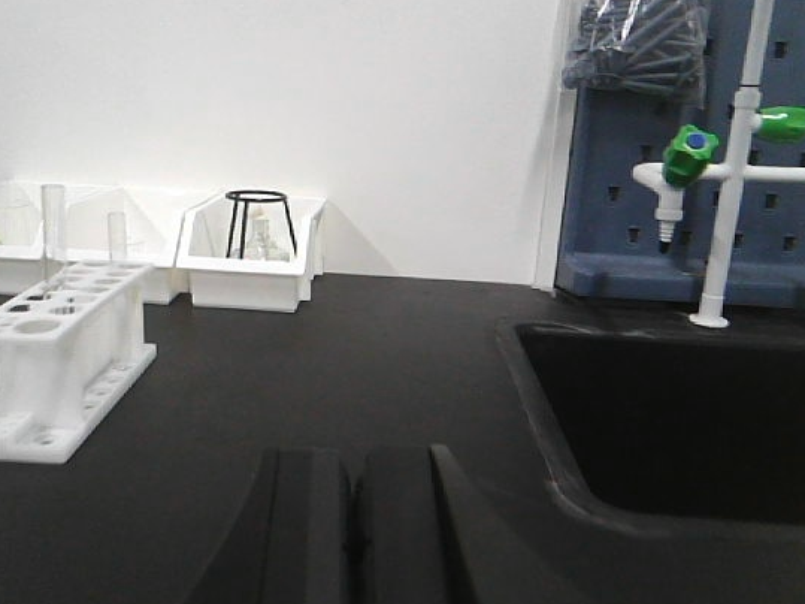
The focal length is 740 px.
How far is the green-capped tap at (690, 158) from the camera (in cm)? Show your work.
True span: about 3.8 cm
Edges: (670, 144), (704, 168)
Span in pixels = sqrt((704 - 670)^2 + (168 - 144)^2) = 42 px
Depth = focal length * true span / span in pixels = 740 * 3.8 / 42 = 67.0 cm
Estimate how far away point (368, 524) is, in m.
0.098
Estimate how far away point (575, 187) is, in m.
1.025
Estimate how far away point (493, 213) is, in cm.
107.5
